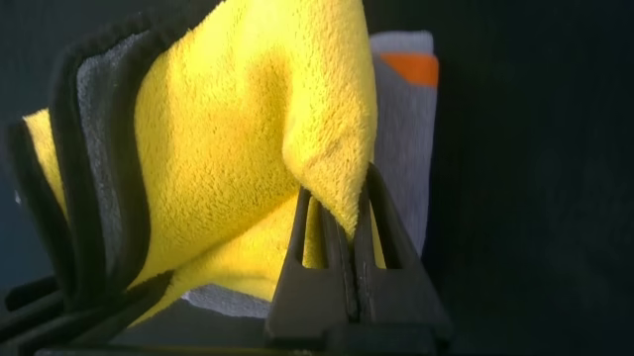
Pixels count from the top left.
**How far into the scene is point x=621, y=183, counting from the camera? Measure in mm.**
I'd estimate 182 mm.

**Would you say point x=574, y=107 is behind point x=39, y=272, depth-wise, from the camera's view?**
No.

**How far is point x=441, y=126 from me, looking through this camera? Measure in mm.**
I'd estimate 217 mm.

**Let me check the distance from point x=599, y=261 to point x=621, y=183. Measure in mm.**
I get 47 mm.

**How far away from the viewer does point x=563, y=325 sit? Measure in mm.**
It's 189 mm away.

